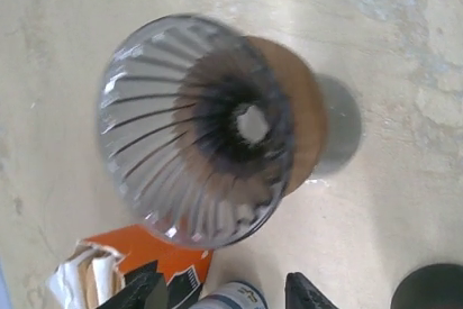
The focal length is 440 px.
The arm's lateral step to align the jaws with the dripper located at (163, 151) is 0.038 m to the left.
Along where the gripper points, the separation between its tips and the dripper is 0.113 m.
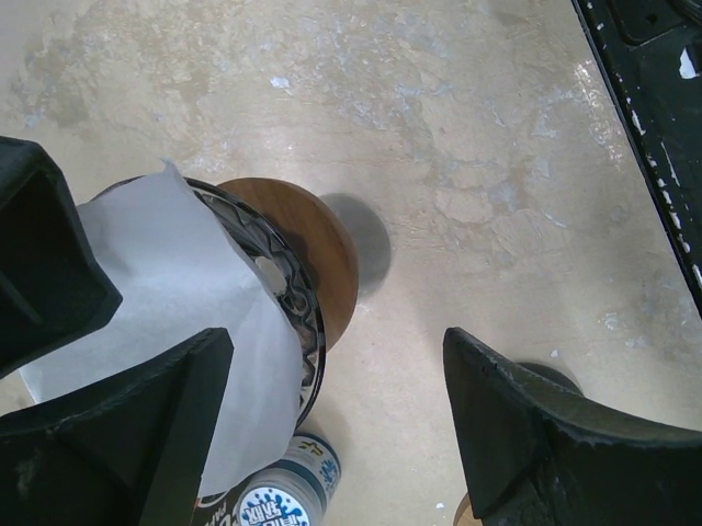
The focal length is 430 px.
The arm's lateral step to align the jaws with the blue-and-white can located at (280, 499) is 0.049 m to the left.
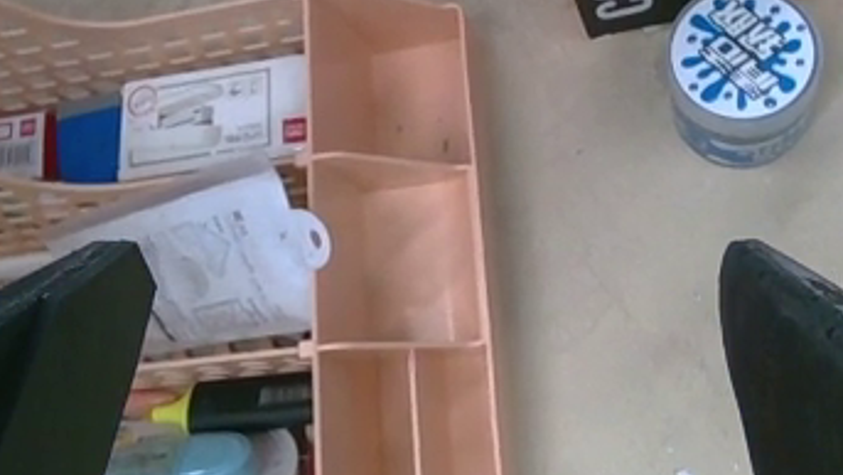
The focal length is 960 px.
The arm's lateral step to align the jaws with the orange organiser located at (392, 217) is 0.031 m to the left.
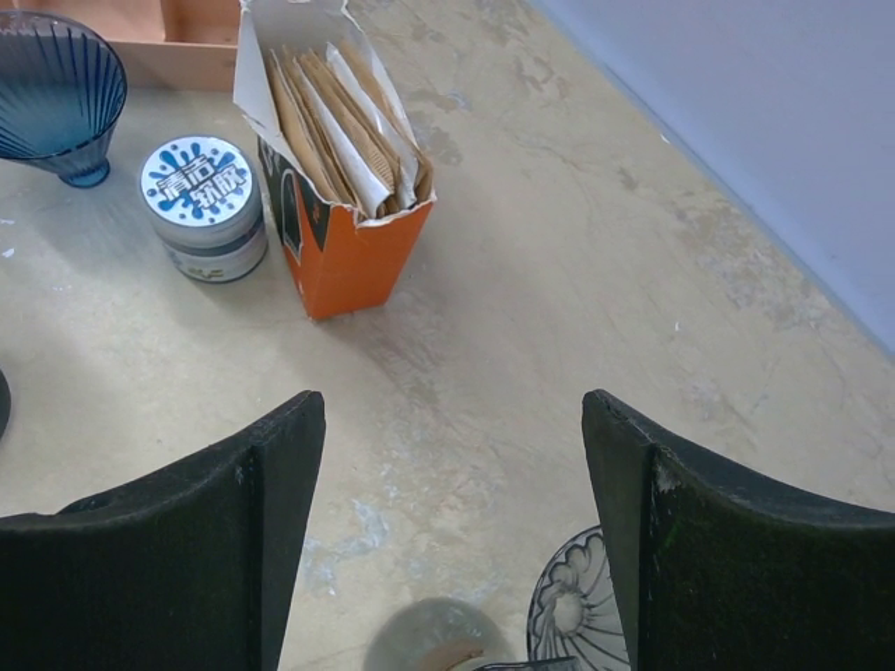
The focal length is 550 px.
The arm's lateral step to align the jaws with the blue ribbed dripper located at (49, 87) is 0.248 m to the left.
